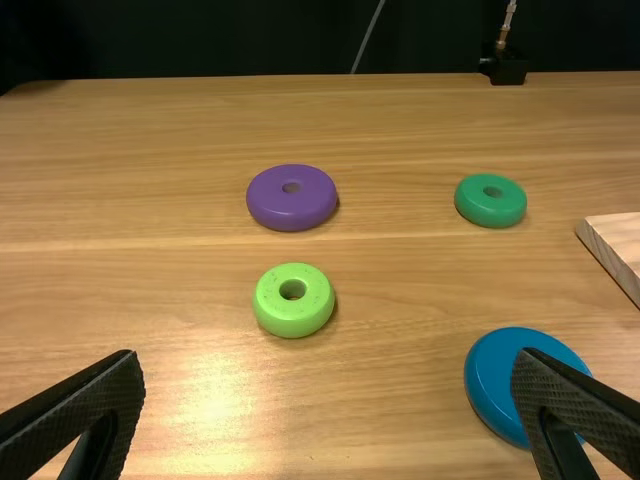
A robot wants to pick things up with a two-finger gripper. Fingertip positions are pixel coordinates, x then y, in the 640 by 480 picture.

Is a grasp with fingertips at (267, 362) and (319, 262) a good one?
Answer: Yes

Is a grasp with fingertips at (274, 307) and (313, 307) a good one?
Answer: No

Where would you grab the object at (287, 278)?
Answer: [[238, 311], [348, 301]]

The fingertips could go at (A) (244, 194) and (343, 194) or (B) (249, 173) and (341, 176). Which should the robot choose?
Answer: A

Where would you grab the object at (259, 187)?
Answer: [[240, 205], [344, 198]]

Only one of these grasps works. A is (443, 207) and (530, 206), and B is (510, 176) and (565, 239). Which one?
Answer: A

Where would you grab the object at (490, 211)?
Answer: [[442, 193], [536, 220]]

